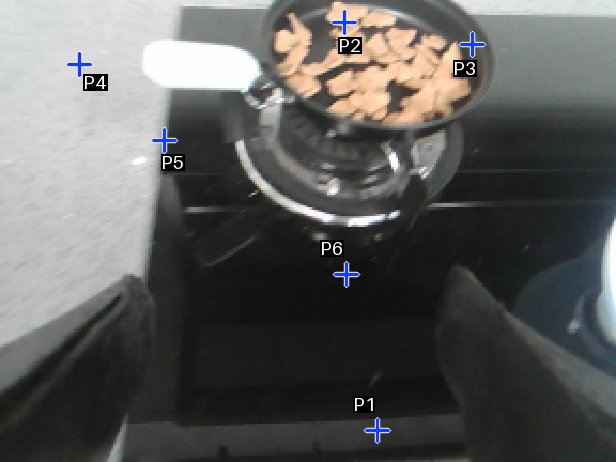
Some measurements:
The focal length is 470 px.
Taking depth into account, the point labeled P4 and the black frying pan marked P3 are 33.1 centimetres apart.
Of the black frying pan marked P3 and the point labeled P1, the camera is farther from the black frying pan marked P3.
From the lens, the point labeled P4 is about 42.1 centimetres away.
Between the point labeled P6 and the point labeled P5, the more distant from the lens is the point labeled P5.
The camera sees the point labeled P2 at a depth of 37.1 centimetres.
